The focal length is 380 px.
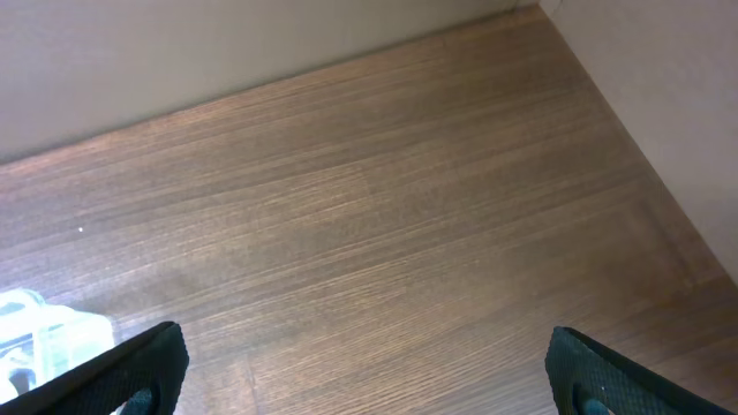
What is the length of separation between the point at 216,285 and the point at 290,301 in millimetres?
76

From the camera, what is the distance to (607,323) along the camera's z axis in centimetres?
37.0

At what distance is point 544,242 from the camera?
0.40 m

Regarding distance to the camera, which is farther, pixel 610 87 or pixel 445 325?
pixel 610 87

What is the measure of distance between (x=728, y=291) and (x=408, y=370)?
0.34 m

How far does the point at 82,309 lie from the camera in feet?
1.18

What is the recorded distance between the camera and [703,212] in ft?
1.30

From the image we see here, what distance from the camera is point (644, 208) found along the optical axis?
0.41m

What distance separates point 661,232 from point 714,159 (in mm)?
86

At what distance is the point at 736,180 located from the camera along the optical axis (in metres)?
0.36

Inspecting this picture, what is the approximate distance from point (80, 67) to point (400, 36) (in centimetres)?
34.8

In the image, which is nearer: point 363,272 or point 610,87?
point 363,272

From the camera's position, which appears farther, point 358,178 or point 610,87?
point 610,87

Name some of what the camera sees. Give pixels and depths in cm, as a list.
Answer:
- cropped container (47, 329): 34.9 cm

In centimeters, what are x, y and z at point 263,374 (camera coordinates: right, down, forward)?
(-9.5, 15.6, 34.6)

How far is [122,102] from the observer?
40.2 cm

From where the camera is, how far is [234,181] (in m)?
0.41

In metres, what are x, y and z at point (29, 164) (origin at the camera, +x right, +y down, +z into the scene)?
(-0.372, -0.046, 0.409)
